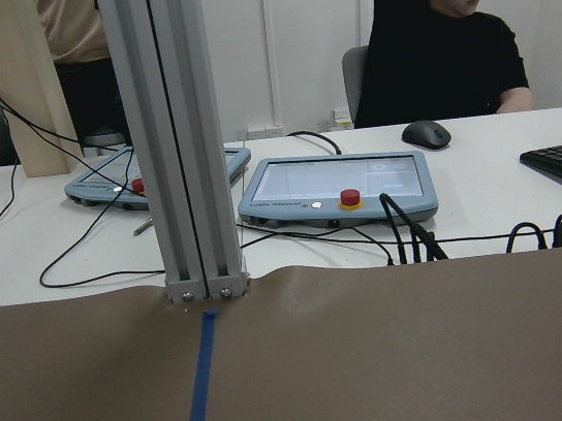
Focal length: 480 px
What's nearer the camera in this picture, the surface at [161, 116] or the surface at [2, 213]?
the surface at [161, 116]
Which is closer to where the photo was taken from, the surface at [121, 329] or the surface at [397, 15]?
the surface at [121, 329]
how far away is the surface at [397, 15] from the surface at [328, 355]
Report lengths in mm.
1325 mm
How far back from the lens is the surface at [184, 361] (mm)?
354 mm
